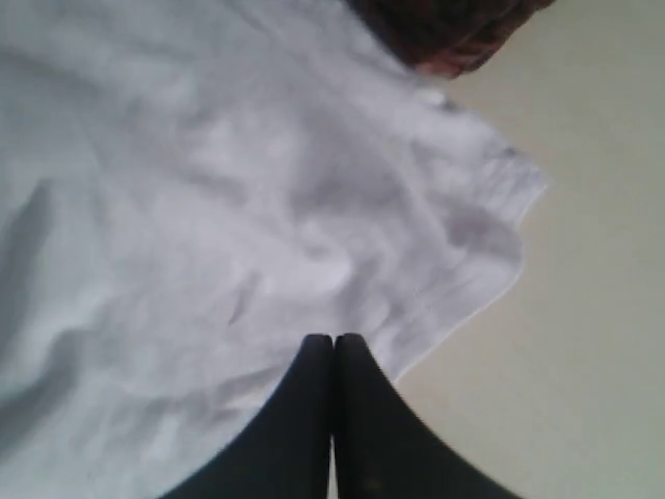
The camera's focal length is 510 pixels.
Seen from the camera, of the point at (156, 102) and the point at (159, 483) the further one is the point at (156, 102).
The depth of the point at (321, 114) is 22.7 centimeters.
Of the point at (57, 53) and the point at (620, 230), the one with the larger depth is the point at (620, 230).
Of the point at (638, 29) and the point at (160, 408), the more distant from the viewpoint is the point at (638, 29).
The point at (57, 53) lies at a distance from the point at (620, 230) of about 27.1 centimeters.
A string stretched from the point at (160, 408) to the point at (638, 29) would measure 34.0 centimeters.
